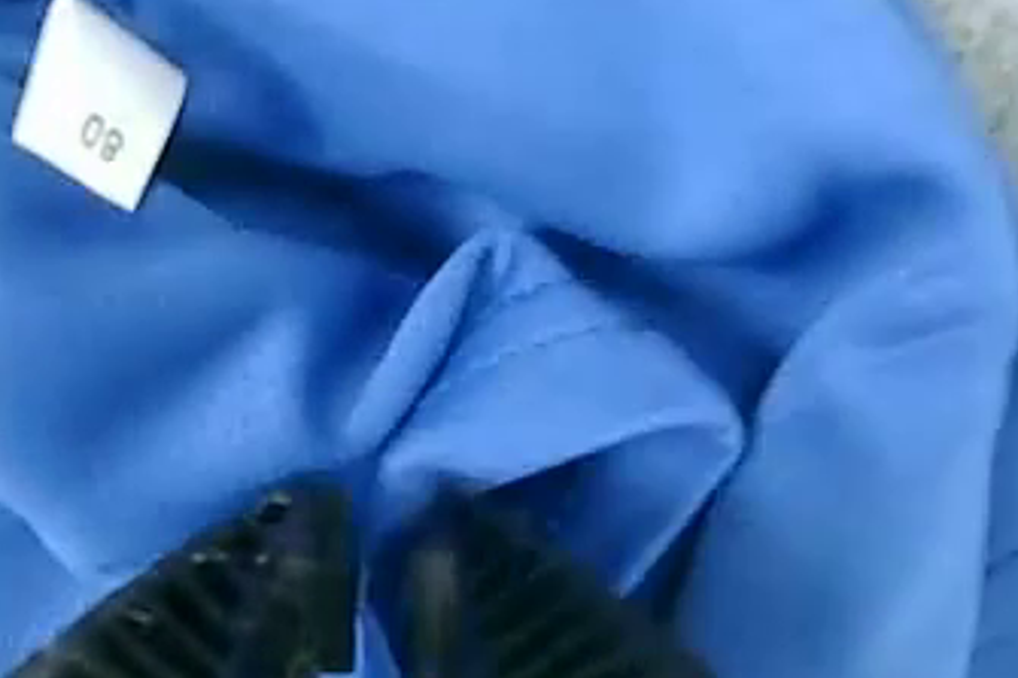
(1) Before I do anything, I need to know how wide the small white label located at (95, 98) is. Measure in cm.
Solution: About 1.3 centimeters
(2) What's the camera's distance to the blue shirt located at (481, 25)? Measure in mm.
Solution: About 119 millimeters
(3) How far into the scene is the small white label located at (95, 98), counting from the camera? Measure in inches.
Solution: About 4.6 inches
